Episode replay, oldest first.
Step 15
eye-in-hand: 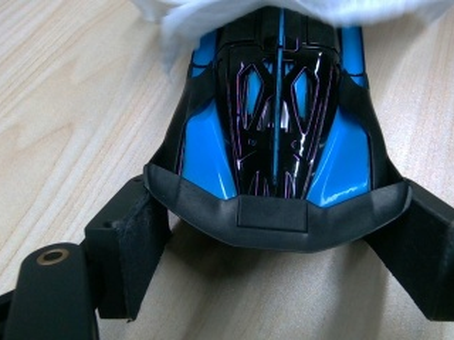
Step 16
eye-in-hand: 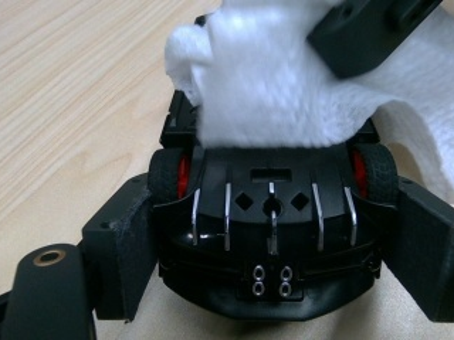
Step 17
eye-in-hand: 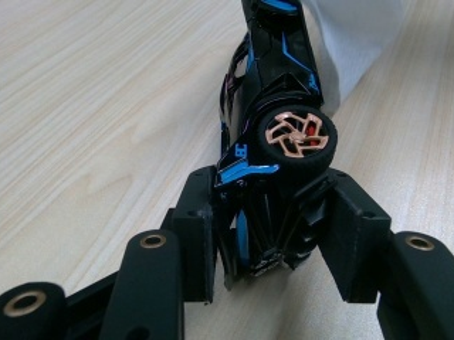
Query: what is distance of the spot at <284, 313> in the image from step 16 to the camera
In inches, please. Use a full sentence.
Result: From the look of it, the spot at <284, 313> in the image from step 16 is 3.0 inches from the camera.
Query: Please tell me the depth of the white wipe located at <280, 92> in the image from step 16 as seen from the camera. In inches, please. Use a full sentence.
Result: Seen from the camera, the white wipe located at <280, 92> in the image from step 16 lies at a depth of 3.5 inches.
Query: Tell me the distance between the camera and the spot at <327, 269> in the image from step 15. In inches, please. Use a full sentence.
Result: The camera is separated from the spot at <327, 269> in the image from step 15 by 3.9 inches.
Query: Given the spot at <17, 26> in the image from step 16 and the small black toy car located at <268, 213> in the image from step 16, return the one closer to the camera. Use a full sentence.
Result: Of the spot at <17, 26> in the image from step 16 and the small black toy car located at <268, 213> in the image from step 16, the one in front from the camera's view is the small black toy car located at <268, 213> in the image from step 16.
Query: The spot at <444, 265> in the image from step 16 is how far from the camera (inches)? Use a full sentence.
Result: Along the camera's viewing axis, the spot at <444, 265> in the image from step 16 is 2.4 inches out.
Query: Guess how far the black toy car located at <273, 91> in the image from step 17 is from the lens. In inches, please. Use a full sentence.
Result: The distance from the camera to the black toy car located at <273, 91> in the image from step 17 comes out to 3.5 inches.
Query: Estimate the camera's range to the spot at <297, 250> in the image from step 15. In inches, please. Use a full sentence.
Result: Seen from the camera, the spot at <297, 250> in the image from step 15 lies at a depth of 2.5 inches.
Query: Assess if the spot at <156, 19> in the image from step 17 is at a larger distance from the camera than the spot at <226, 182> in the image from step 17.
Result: Yes
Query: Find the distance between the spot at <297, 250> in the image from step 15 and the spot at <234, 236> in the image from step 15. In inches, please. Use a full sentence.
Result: The actual distance between the spot at <297, 250> in the image from step 15 and the spot at <234, 236> in the image from step 15 is close to 0.5 inches.
